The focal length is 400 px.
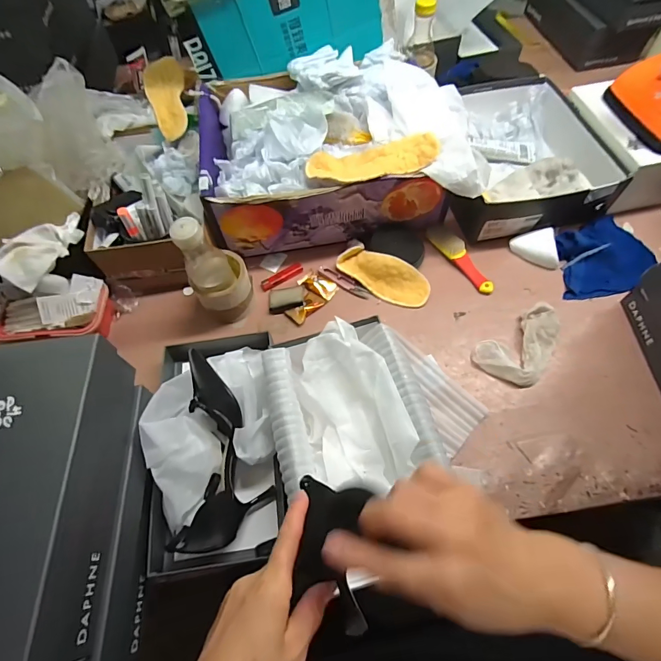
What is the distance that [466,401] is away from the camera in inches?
22.42

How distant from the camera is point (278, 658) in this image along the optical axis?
26.0 centimetres

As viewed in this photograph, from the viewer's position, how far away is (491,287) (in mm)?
662

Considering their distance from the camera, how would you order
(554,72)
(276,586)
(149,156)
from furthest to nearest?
(554,72) > (149,156) > (276,586)

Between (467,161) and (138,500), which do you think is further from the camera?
(467,161)

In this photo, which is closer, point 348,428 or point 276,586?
point 276,586

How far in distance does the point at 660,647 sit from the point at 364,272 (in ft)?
1.765

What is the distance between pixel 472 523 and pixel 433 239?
1.803ft

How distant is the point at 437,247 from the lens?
2.299ft

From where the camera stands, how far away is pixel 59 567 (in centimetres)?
34.3

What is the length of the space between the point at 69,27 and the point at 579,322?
115.5 centimetres

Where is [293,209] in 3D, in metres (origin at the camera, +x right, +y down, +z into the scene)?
(-0.058, -0.190, 0.623)

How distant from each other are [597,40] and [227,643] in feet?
4.001

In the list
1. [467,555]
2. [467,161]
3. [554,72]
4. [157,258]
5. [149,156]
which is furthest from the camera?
[554,72]

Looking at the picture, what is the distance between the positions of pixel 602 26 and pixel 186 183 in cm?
92.6

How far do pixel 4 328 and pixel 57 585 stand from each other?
1.492ft

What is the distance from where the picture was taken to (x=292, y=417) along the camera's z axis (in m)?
0.491

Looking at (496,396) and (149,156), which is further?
(149,156)

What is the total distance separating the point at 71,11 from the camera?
2.799 ft

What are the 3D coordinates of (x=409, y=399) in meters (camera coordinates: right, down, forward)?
(0.098, 0.085, 0.490)

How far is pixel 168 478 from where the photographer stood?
1.574ft

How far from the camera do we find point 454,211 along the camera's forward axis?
73.2cm

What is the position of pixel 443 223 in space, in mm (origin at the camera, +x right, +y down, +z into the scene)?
(203, -194, 717)
